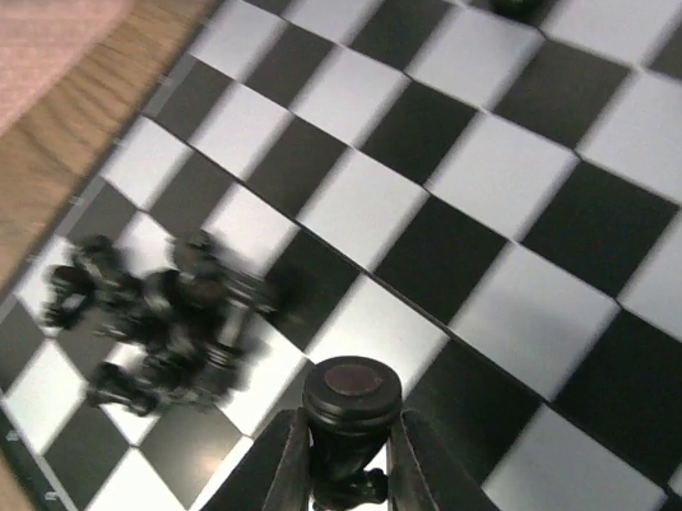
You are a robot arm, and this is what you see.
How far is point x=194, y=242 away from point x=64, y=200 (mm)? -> 110 mm
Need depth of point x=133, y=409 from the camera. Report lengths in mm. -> 166 mm
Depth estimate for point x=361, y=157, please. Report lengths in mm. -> 170 mm
